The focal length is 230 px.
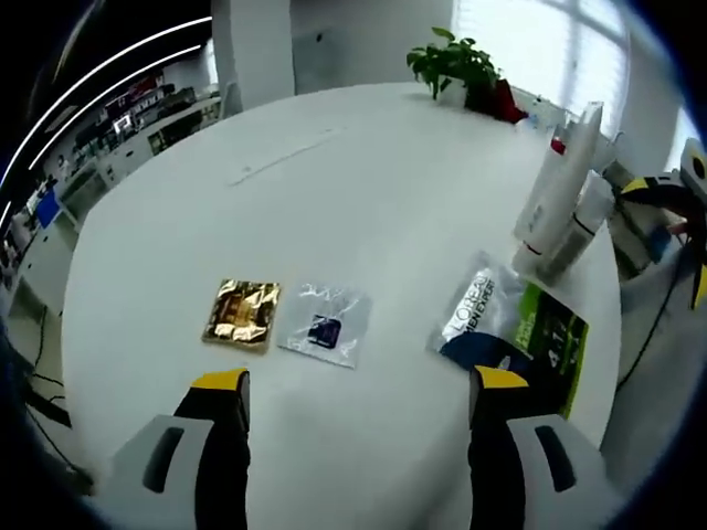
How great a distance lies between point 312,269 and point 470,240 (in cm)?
16.6

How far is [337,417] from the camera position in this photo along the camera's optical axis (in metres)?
0.13

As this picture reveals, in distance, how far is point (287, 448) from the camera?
0.11 metres

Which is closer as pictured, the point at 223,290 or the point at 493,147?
the point at 223,290

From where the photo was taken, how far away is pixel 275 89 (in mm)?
2049

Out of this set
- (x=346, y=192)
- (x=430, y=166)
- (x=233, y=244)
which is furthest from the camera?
(x=430, y=166)

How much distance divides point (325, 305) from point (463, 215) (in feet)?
0.63

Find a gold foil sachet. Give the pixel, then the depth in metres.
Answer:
(243,314), 0.176 metres

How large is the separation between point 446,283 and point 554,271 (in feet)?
0.41

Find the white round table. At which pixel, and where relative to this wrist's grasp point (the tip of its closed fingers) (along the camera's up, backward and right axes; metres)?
(365, 199), offset (0.129, -0.150, 0.010)

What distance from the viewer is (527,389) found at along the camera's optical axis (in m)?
0.07

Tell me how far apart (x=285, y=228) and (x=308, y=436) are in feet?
0.66

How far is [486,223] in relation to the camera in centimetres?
25.0

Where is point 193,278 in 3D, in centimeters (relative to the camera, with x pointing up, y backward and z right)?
(-1.5, -20.0, -17.1)

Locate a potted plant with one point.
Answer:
(455, 64)

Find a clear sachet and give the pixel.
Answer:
[325, 327]

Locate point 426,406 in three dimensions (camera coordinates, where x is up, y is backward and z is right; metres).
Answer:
(-0.096, -0.133, 0.046)

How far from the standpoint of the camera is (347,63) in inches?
82.71

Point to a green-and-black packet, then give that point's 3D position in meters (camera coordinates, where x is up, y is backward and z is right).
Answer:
[552, 340], at (-0.069, -0.150, 0.177)

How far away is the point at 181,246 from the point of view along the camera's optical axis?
230mm

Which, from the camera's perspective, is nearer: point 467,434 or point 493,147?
point 467,434

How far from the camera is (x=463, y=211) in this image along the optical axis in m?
0.26
